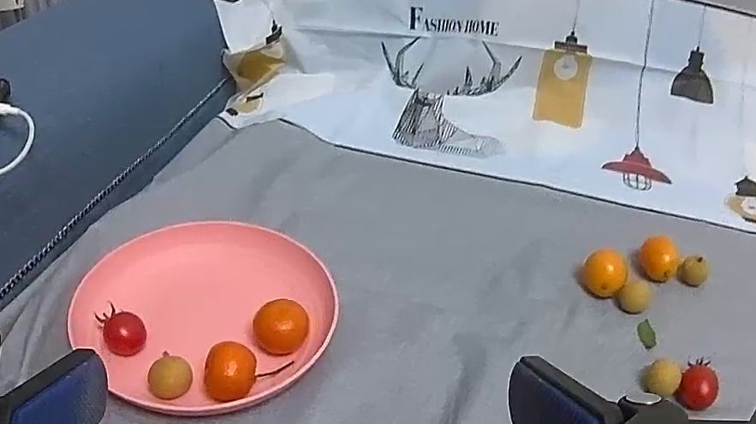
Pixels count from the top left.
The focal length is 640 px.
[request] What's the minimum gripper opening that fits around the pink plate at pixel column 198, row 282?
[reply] 19.7 centimeters.
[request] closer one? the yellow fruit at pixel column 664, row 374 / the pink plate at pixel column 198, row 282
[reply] The yellow fruit.
